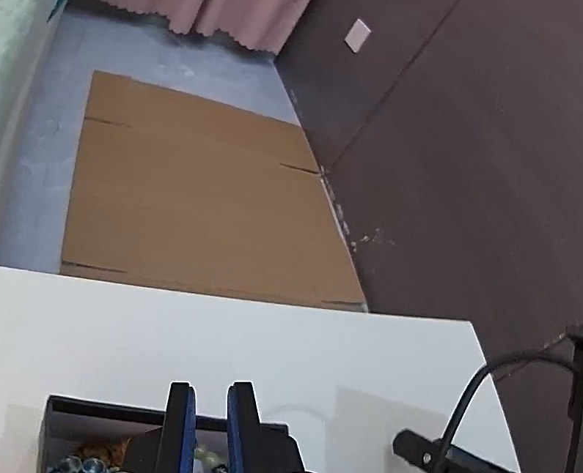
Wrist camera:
distance from camera to the surface at (28, 132)? 86.5 centimetres or so.
What is the true 3D distance from the surface at (375, 307) to the surface at (28, 463)? Looks like 93.4 centimetres.
I'd like to know the distance between the surface at (377, 214) and the surface at (482, 54). That's roughly 46.2 centimetres.
how far the surface at (20, 252) from the surface at (28, 132) About 34.1 centimetres, straight-line.
Which of the surface at (482, 54) and the surface at (28, 463) is at the greater distance from the camera? Looks like the surface at (482, 54).
quick q: the surface at (377, 214) under 80 centimetres from the cam? Return a boolean. false
Tell me the distance from the camera to the surface at (375, 307). 104.0 centimetres.
Estimate how far from the lens the surface at (20, 252) is. 68.2 centimetres.
